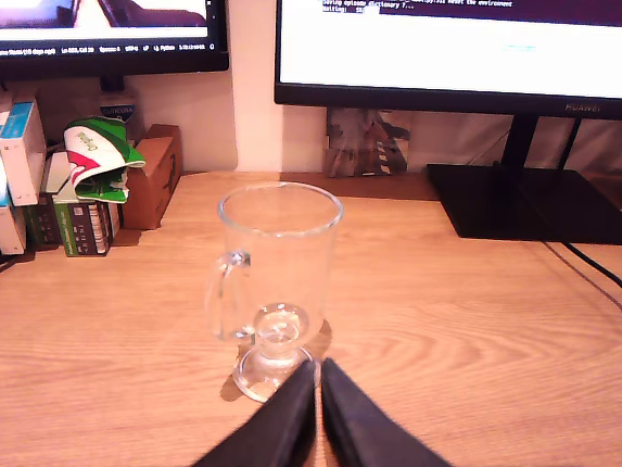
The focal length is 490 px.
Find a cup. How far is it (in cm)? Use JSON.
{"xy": [267, 288], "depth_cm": 23.7}
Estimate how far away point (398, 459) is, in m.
0.081
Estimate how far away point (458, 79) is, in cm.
44.0
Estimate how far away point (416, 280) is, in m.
0.402
